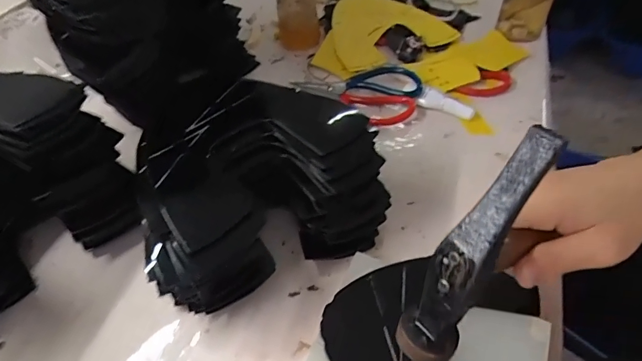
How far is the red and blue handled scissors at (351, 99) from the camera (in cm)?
57.8
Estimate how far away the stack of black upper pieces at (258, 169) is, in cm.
40.7
